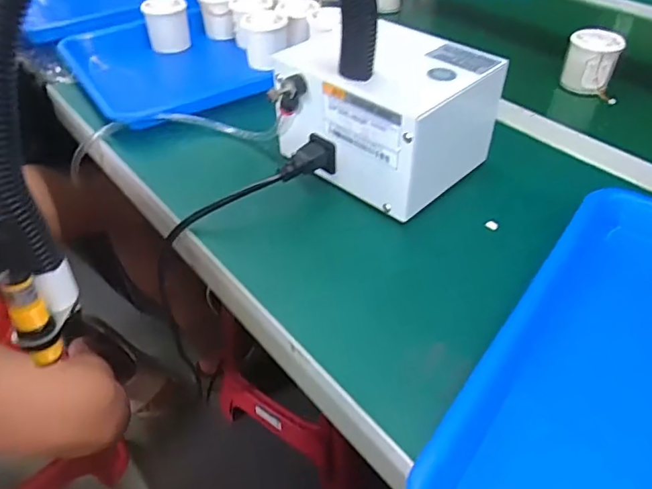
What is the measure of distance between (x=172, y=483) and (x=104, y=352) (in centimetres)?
30.9

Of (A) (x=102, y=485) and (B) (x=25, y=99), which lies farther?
(A) (x=102, y=485)

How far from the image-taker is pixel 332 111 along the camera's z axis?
1.433ft

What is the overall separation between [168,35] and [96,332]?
2.128ft

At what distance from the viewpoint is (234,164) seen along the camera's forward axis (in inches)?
20.39

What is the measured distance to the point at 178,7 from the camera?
680 mm

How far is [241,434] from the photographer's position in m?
1.130

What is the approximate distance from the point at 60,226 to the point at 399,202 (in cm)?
65.6

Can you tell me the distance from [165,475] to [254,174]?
2.787ft

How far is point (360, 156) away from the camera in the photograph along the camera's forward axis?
43.9 cm

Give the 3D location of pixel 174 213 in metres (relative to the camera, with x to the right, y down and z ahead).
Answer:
(-0.132, -0.027, 0.457)

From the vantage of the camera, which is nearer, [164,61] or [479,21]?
[164,61]

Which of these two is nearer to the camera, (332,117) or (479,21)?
(332,117)

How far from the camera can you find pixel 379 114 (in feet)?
1.298

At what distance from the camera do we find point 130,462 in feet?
3.395

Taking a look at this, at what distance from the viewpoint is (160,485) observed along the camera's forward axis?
1080 mm

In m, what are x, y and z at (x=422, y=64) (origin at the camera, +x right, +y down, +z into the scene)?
(0.080, -0.151, 0.437)

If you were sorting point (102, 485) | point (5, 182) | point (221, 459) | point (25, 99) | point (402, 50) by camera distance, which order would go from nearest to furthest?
point (5, 182) → point (402, 50) → point (25, 99) → point (102, 485) → point (221, 459)

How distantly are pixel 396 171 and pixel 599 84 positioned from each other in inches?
13.10

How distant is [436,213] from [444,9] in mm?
816

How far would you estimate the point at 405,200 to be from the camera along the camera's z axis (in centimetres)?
42.7

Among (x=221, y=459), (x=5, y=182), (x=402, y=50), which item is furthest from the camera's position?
(x=221, y=459)

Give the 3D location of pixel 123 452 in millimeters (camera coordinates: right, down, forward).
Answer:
(-407, 417, 1050)
